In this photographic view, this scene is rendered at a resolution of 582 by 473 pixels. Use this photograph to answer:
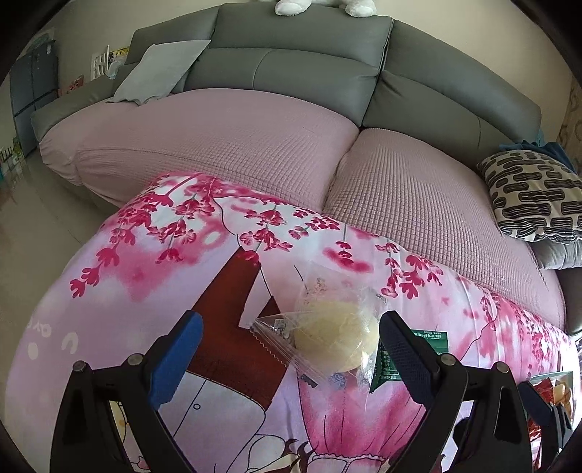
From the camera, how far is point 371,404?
123 millimetres

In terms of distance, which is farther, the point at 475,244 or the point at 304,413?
the point at 475,244

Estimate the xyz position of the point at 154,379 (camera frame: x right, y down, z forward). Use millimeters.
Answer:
(-48, 49, 56)

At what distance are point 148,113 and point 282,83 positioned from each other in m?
0.45

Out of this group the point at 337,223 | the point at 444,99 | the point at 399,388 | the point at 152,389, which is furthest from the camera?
the point at 444,99

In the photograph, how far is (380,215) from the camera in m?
0.30

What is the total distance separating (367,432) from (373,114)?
0.82m

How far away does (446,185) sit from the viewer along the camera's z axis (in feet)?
1.26

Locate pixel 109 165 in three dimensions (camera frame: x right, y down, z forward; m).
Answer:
(-0.425, -0.177, 0.379)

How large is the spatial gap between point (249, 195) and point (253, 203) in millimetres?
20

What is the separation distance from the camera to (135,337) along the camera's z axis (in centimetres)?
12.0

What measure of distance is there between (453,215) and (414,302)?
8.77 inches

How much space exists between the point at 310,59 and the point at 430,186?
2.079 ft

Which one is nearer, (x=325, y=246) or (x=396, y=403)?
(x=396, y=403)

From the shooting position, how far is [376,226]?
0.29 m

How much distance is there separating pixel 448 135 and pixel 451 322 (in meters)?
0.69

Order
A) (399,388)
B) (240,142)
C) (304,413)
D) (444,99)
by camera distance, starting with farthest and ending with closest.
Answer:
(444,99)
(240,142)
(399,388)
(304,413)

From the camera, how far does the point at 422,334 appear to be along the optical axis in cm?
14.5

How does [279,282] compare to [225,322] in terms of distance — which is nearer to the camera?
[225,322]

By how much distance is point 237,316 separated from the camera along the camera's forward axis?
15.1 cm

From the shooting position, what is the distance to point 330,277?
0.640ft

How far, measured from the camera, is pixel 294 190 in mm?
326

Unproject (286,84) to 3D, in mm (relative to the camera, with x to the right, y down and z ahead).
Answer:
(-16, -534, 655)
